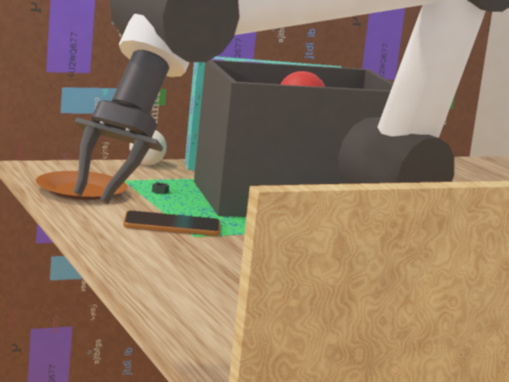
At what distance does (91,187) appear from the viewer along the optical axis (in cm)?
205.4

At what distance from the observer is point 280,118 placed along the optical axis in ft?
6.420

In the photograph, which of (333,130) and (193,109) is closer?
(333,130)

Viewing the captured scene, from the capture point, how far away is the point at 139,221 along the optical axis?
188.2 cm

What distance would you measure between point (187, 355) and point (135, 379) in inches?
51.32

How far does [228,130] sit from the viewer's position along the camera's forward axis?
6.369ft

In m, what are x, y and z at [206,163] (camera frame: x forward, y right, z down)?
(2.072, -0.081, -0.046)

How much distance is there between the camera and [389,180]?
5.330 ft

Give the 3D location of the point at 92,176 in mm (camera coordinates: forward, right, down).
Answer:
(2090, -276, -25)

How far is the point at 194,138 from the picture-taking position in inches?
87.62

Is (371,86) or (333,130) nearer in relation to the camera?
(333,130)

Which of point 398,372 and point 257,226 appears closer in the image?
point 257,226

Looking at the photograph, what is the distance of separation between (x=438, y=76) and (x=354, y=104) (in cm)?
35.3

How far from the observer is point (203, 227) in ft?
6.197

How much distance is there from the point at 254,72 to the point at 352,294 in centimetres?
93.3

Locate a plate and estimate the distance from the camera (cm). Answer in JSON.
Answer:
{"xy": [67, 181], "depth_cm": 206.7}

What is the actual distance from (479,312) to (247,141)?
710 millimetres

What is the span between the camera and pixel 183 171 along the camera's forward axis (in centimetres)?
223.0
